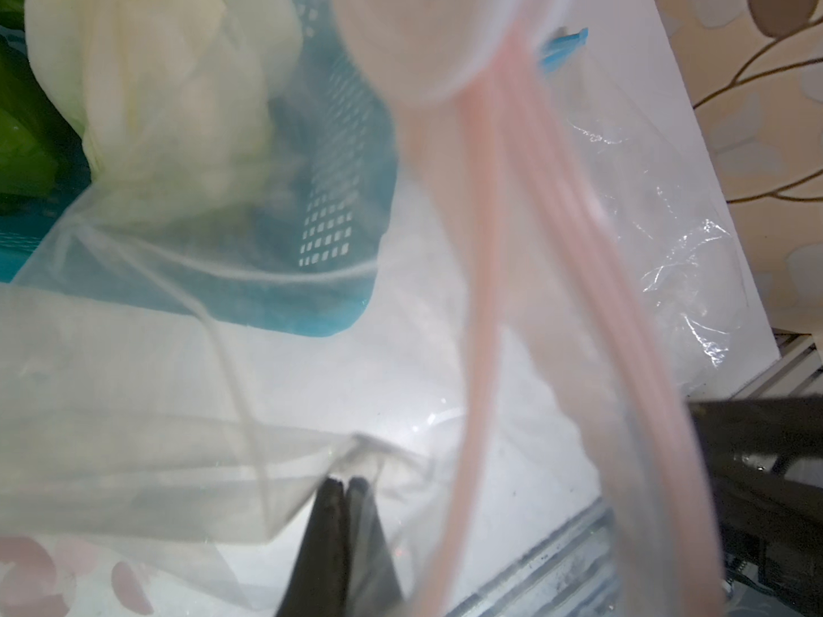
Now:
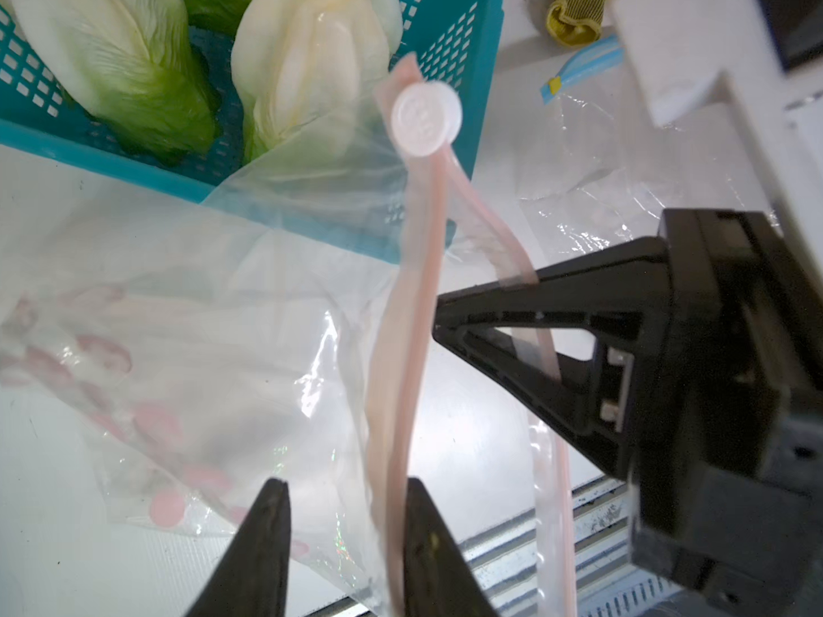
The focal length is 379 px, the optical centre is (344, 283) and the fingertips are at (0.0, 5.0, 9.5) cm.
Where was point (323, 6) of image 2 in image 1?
out of view
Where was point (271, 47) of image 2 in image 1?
[76, 53]
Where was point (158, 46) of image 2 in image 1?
out of view
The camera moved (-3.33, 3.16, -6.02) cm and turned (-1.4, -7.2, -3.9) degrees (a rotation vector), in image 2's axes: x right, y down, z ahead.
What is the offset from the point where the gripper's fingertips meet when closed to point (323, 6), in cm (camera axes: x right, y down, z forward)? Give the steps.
Match in image 1: out of view, so can't triangulate
Depth by eye ≈ 19.9 cm
Right of the camera ≈ -1.1 cm
Down from the camera ≈ -13.7 cm
Offset = (right, down, depth) − fingertips = (-1.1, -13.7, 19.9) − (0.0, 5.0, 9.5) = (-1.1, -18.7, 10.4) cm
Between the fingers? no
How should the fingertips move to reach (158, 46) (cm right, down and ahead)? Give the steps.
Match in image 1: out of view, so can't triangulate
Depth by eye ≈ 23.8 cm
Right of the camera ≈ -11.8 cm
Down from the camera ≈ -14.0 cm
Offset = (right, down, depth) − fingertips = (-11.8, -14.0, 23.8) − (0.0, 5.0, 9.5) = (-11.8, -19.0, 14.3) cm
Between the fingers? no
